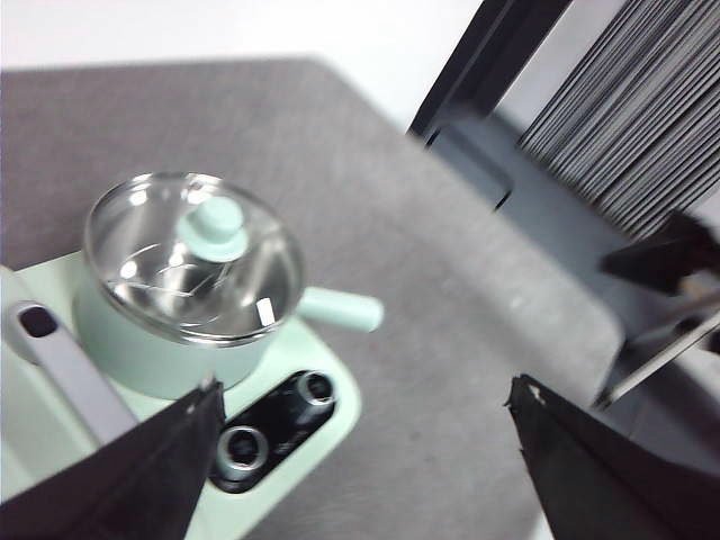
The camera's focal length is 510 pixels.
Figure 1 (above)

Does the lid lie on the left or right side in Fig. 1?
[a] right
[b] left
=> [b] left
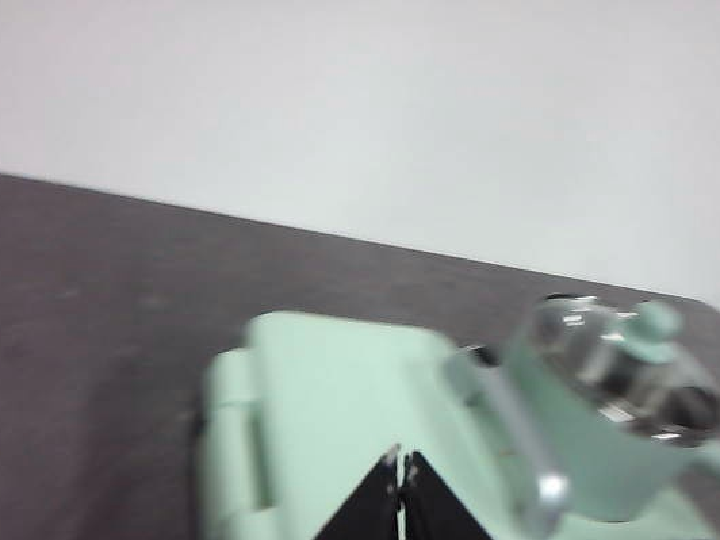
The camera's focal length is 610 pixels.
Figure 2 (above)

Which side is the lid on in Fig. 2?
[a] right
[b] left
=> [a] right
